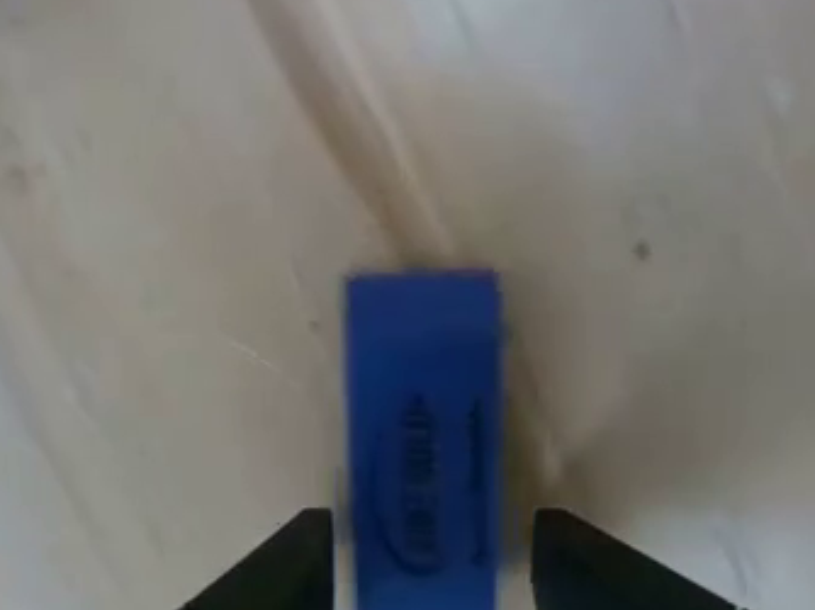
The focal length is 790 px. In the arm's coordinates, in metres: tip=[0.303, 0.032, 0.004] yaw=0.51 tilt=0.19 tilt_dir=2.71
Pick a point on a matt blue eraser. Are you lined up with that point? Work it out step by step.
Matt blue eraser: at (426, 455)
Where the gripper would land: (437, 543)
Offset right in the picture ≈ -0.001 m
Offset up in the picture ≈ 0.012 m
Picture right, in the arm's axes = (cos(yaw), sin(yaw)) = (cos(0.51), sin(0.51)) = (0.873, 0.488)
Picture up, in the arm's axes = (-sin(yaw), cos(yaw)) = (-0.488, 0.873)
Move = offset right · picture right + offset up · picture up = -0.001 · (0.873, 0.488) + 0.012 · (-0.488, 0.873) = (-0.007, 0.010) m
Goal = tip + move = (0.303, 0.032) + (-0.007, 0.010) = (0.296, 0.042) m
Length of the move = √((-0.007)² + 0.010²) = 0.012 m
Lined up (within 0.02 m)? 0.012 < 0.02, so yes
